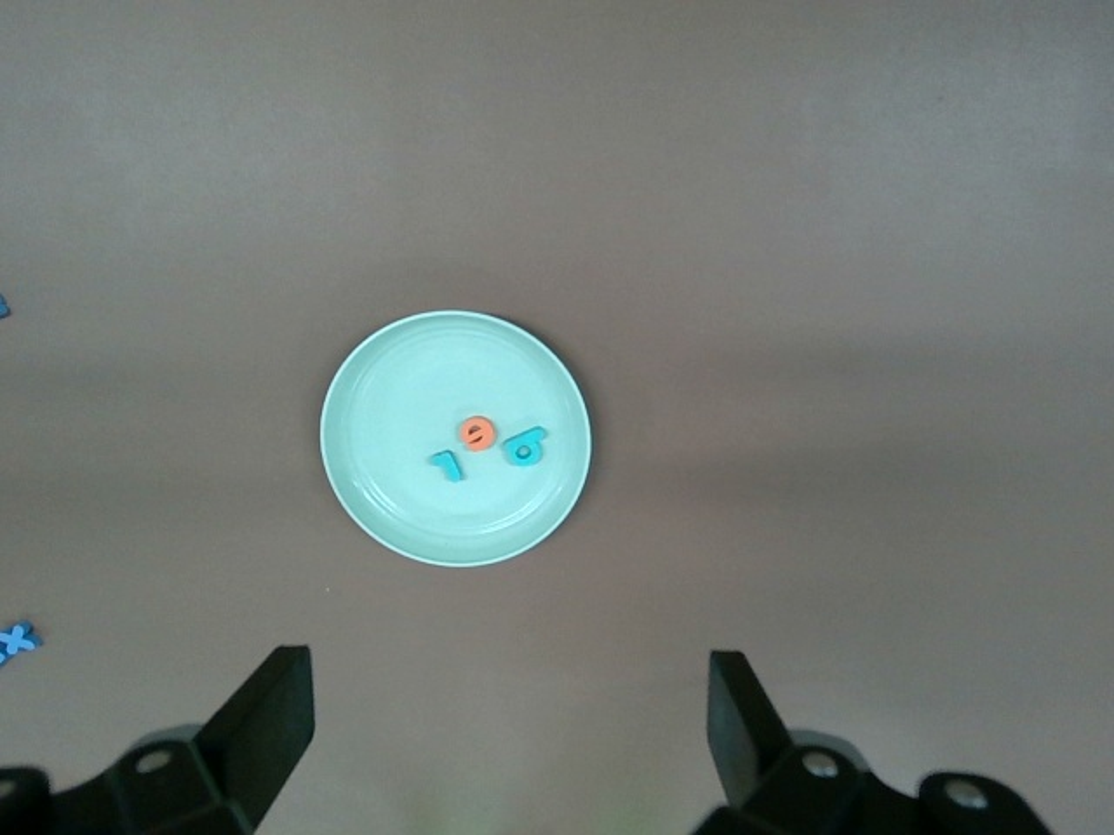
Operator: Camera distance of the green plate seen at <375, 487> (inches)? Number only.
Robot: 20.6
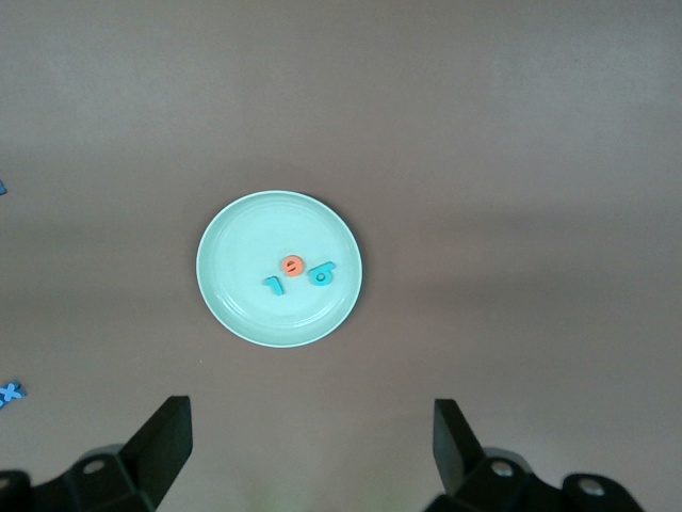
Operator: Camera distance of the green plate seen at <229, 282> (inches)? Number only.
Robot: 20.4
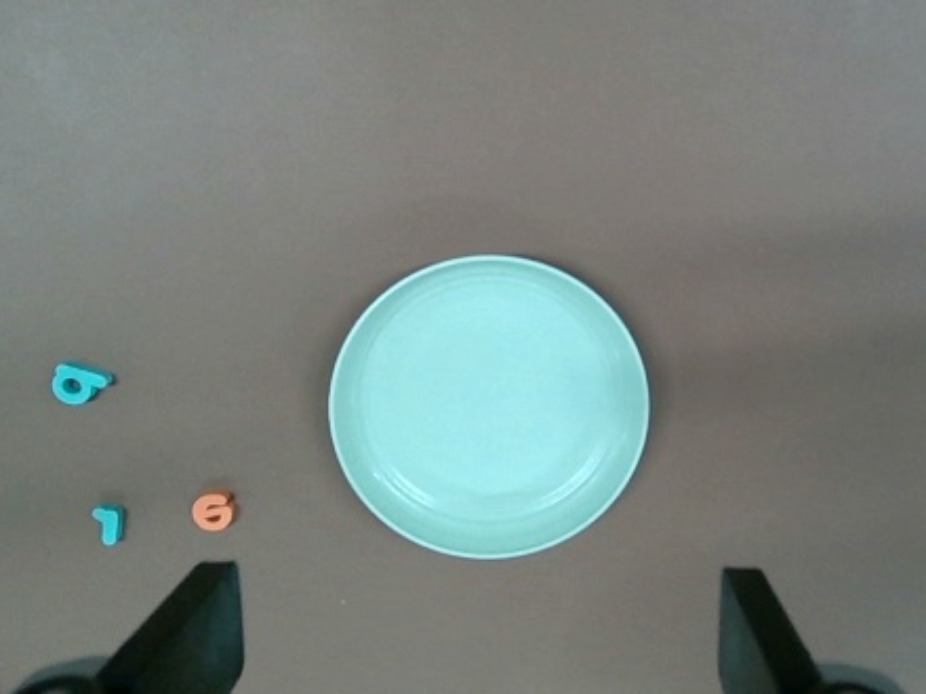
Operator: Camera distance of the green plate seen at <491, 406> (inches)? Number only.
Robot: 20.8
